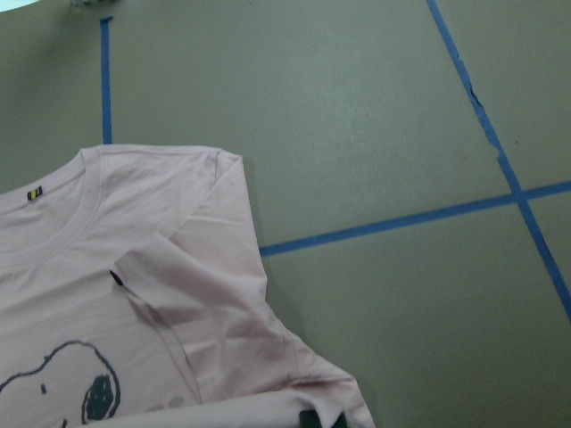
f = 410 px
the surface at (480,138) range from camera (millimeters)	421
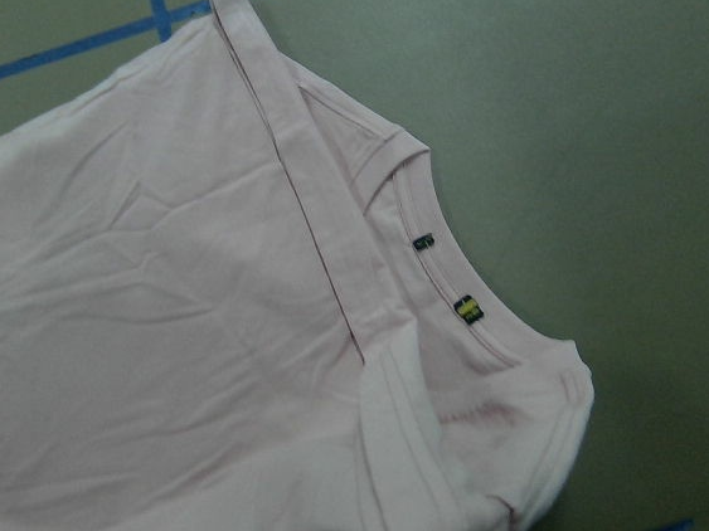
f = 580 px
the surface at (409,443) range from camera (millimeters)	273
